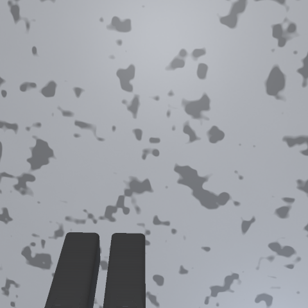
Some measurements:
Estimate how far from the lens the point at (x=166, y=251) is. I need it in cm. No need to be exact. 18 cm.
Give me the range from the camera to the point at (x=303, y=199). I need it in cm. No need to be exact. 17 cm.
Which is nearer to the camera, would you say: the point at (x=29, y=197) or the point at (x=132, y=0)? The point at (x=132, y=0).
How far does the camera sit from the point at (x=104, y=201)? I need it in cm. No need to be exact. 18 cm.
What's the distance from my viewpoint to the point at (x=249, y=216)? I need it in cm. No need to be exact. 17 cm.
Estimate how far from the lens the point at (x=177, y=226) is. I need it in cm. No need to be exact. 18 cm.
